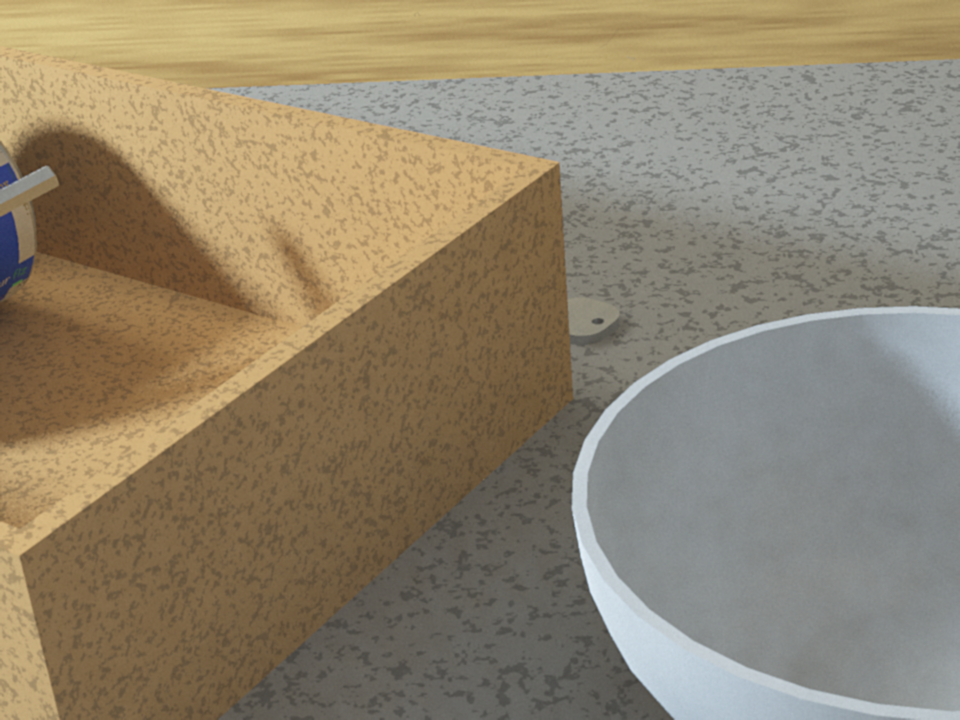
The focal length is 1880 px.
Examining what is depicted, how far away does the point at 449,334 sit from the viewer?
0.480 m

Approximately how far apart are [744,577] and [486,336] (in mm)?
98

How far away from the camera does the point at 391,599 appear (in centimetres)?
46.9

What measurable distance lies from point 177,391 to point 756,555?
19.4 cm

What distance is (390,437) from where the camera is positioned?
1.537 ft

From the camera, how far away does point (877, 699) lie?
419 mm

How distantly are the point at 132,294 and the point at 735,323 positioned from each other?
7.70 inches

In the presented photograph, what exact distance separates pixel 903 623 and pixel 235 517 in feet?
0.515

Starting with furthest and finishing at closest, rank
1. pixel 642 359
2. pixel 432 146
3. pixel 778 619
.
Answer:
pixel 642 359 → pixel 432 146 → pixel 778 619

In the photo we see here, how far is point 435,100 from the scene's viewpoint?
2.441ft

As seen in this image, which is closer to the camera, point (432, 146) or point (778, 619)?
point (778, 619)

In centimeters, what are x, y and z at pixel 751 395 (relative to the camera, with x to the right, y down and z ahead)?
(6.5, 0.9, 45.4)

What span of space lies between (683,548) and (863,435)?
57 mm

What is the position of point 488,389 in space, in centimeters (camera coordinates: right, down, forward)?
(0.2, 0.8, 50.3)

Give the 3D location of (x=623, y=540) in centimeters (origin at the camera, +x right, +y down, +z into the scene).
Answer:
(3.2, 4.0, 42.3)

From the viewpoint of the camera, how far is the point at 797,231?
2.048 ft

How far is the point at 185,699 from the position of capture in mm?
423

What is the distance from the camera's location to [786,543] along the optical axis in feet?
1.489

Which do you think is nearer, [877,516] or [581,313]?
[877,516]

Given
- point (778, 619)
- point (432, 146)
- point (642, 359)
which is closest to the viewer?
point (778, 619)

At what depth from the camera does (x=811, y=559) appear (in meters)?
0.454

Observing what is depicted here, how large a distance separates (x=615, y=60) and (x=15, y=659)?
669mm
